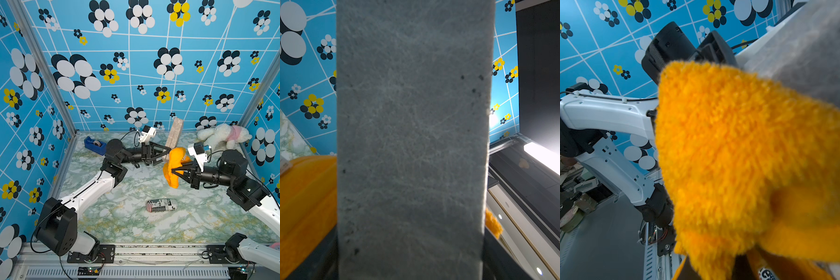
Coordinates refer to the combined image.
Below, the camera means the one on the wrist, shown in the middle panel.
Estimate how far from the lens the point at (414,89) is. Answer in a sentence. The camera is 6.3 centimeters from the point at (414,89).
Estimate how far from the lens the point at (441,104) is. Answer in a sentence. The camera is 6.4 centimeters from the point at (441,104).
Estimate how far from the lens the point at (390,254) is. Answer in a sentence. The camera is 7.1 centimeters from the point at (390,254).
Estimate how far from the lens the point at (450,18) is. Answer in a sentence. The camera is 6.0 centimeters from the point at (450,18).
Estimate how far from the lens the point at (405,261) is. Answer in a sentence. The camera is 7.2 centimeters from the point at (405,261).
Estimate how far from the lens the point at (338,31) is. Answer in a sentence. The camera is 5.9 centimeters from the point at (338,31).
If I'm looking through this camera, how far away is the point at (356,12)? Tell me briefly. Close to 5.8 centimeters.
